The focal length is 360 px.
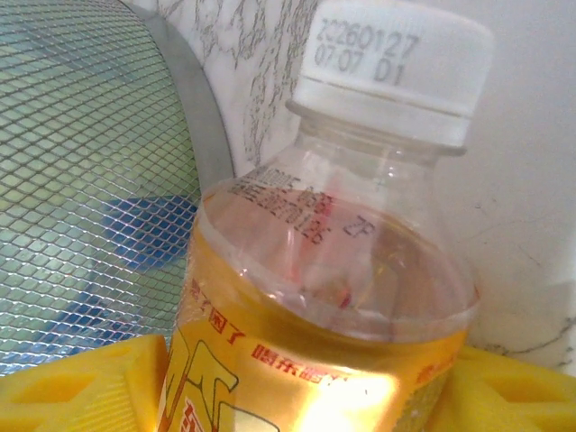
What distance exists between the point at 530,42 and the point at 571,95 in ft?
0.04

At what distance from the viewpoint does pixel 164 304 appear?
0.405 feet

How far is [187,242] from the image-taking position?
125mm

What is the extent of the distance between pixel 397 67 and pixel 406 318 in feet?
0.18

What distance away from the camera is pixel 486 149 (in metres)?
0.08

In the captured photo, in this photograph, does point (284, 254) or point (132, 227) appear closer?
point (284, 254)

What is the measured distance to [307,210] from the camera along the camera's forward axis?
8.0cm

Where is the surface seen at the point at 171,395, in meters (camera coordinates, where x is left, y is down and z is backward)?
(0.024, 0.036, -0.071)

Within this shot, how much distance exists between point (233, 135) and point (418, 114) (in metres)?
0.08

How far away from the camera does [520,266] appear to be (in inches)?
2.99

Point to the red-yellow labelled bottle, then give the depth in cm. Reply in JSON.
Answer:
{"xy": [333, 297], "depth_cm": 6.2}

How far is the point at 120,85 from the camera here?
0.380ft

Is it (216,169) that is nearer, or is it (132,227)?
(132,227)

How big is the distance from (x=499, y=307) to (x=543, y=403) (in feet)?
0.08

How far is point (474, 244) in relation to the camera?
0.269ft

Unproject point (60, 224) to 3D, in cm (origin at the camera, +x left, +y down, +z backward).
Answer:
(6.1, 0.2, -9.5)

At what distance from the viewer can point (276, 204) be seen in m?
0.08

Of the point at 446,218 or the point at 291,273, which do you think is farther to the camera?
the point at 446,218
